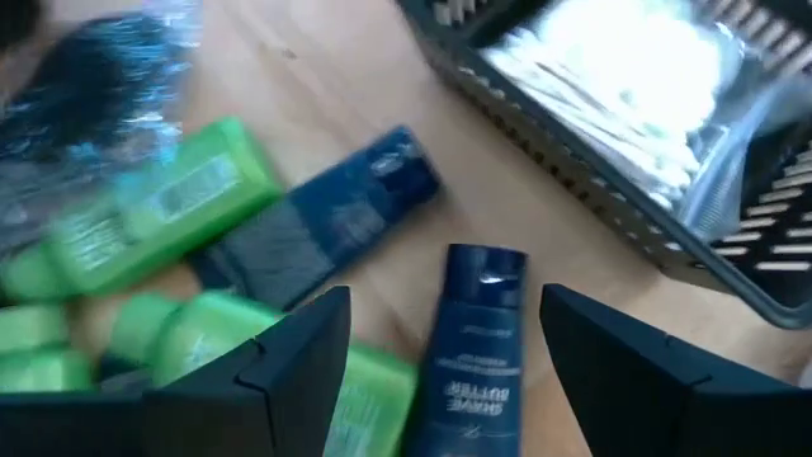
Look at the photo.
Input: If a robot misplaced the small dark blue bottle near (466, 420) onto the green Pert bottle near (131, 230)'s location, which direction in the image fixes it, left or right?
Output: right
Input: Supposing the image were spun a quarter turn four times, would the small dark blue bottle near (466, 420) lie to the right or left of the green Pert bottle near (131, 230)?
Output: right
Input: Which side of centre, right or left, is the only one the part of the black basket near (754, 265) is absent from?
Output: left
